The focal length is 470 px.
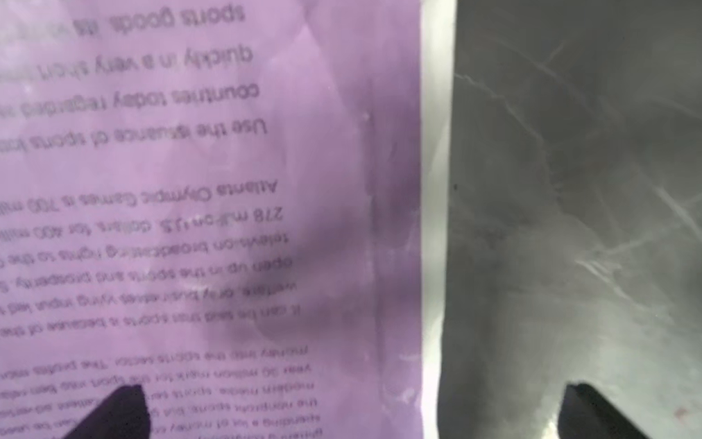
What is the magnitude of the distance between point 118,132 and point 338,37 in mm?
48

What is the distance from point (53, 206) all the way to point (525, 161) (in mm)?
133

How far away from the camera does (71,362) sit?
0.409 feet

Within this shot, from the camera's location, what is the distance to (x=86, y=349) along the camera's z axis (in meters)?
0.12

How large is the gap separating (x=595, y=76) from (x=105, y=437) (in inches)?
5.59

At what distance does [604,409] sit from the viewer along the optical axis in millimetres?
91

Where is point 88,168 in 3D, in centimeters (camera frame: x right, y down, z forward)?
(-5.5, -1.0, 9.5)

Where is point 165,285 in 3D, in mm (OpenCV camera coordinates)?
(-46, 14, 118)

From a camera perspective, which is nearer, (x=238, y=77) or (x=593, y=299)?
(x=238, y=77)

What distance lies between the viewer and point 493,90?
159mm

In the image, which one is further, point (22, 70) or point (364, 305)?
point (364, 305)

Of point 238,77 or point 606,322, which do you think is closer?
point 238,77

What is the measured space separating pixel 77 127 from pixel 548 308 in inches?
5.35

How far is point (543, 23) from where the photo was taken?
14.3 cm

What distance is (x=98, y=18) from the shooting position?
7.9cm

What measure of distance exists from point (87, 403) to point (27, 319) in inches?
1.19

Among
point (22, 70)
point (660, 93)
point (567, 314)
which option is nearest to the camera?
point (22, 70)

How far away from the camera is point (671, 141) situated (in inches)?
4.69

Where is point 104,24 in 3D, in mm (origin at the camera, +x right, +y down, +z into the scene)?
(-45, -33, 80)

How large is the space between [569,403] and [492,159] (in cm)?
8.1

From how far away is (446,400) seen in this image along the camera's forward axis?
18.4cm

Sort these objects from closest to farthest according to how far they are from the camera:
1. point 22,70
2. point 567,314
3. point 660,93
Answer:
point 22,70, point 660,93, point 567,314

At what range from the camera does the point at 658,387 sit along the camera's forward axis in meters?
0.13
